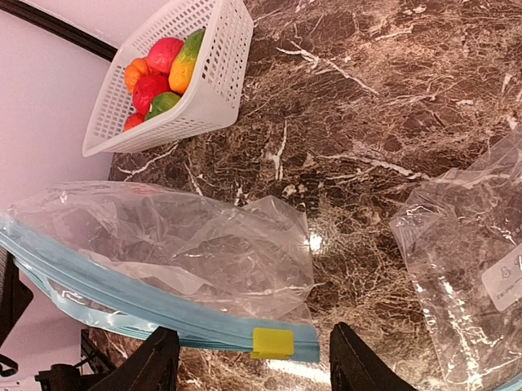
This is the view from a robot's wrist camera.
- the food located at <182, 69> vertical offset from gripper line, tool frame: up: 94 millimeters
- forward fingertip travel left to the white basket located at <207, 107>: 246 millimeters
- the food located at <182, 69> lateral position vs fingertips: left: 109 millimeters
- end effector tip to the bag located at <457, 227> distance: 179 millimeters
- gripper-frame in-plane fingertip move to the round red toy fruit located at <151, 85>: left: 169 millimeters, then up: 72 millimeters
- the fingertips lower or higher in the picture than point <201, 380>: higher
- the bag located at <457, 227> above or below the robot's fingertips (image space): above
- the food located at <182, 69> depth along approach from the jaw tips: 365 millimeters
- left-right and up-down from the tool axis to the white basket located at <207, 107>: left: 52 millimeters, then up: 48 millimeters
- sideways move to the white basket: left: 52 millimeters
